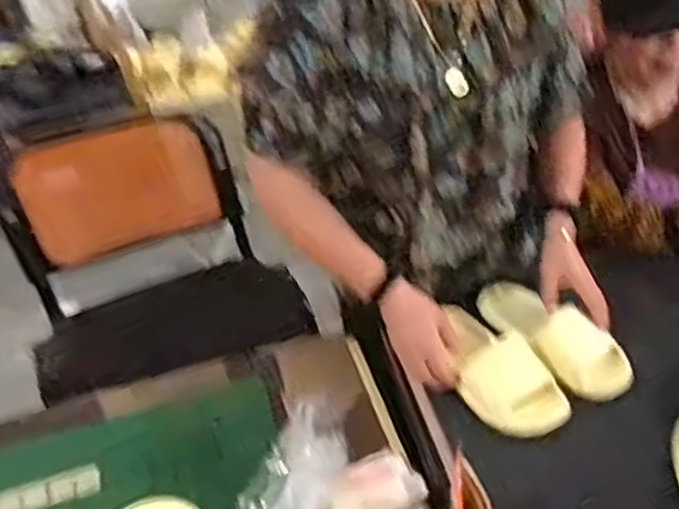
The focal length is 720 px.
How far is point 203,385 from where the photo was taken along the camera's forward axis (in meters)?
1.279

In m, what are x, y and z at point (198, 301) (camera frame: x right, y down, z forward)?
(-0.288, 0.107, 1.728)

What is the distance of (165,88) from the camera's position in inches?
102.30

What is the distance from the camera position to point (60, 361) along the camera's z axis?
64.85 inches

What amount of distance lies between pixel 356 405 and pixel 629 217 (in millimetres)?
544

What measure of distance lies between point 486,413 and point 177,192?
1.973 meters

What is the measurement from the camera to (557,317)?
3.198ft

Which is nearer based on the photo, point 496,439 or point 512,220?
point 496,439

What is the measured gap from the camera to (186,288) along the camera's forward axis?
1.728 m

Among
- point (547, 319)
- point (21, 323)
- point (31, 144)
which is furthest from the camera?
point (31, 144)

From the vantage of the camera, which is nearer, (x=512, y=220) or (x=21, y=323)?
(x=512, y=220)

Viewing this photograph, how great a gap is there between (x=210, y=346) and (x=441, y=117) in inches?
37.80

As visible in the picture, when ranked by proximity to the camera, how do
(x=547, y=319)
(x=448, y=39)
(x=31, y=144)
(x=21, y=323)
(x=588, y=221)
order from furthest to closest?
1. (x=31, y=144)
2. (x=21, y=323)
3. (x=588, y=221)
4. (x=547, y=319)
5. (x=448, y=39)

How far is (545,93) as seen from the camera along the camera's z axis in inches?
39.95

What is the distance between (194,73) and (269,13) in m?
1.891

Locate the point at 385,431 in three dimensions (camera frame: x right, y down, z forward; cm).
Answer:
(7.5, 26.7, 109.1)

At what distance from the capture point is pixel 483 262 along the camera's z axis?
1.085 metres

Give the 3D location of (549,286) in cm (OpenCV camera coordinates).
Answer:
(30.7, 4.6, 100.6)

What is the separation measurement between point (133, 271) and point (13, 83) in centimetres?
67.9

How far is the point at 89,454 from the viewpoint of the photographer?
123.2 centimetres

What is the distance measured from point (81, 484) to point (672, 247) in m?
0.956

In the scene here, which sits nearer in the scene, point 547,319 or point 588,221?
point 547,319

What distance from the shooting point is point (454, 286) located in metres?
1.108
